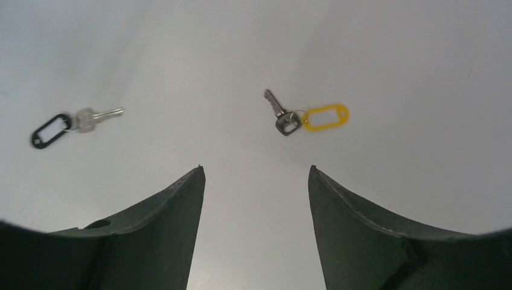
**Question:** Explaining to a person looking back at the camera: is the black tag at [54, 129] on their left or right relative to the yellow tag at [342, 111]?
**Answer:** Right.

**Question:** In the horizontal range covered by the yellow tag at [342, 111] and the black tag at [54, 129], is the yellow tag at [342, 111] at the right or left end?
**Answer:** Right.

